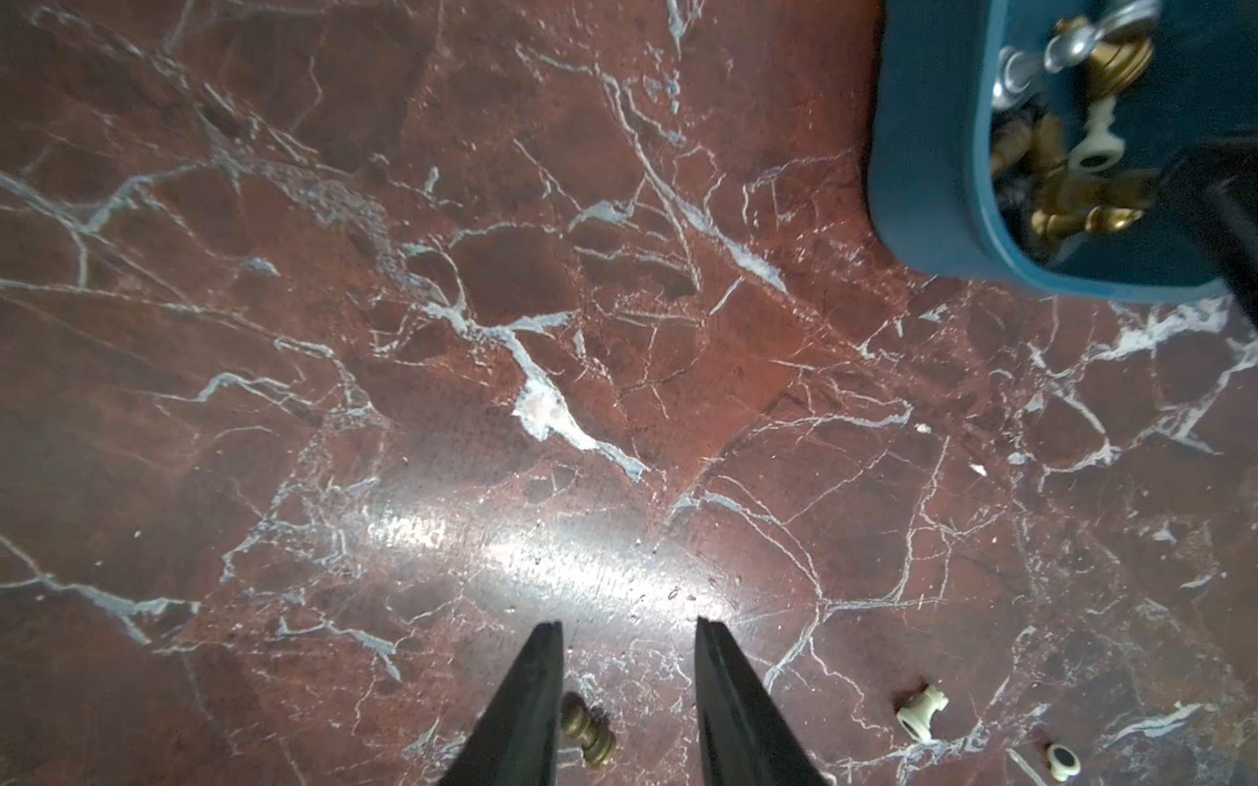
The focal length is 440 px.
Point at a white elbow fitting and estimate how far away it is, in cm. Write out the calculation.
Pixel: (928, 702)
Opposite edges: (908, 731), (946, 696)
Size in pixels = sqrt((946 - 908)**2 + (731 - 696)**2) = 52 px
Physical size ~ 3.1 cm
Distance from the camera = focal length * physical size / size in pixels = 440 * 3.1 / 52 = 26.2 cm
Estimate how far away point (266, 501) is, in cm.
16.9
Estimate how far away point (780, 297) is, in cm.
20.6
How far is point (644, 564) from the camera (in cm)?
21.1
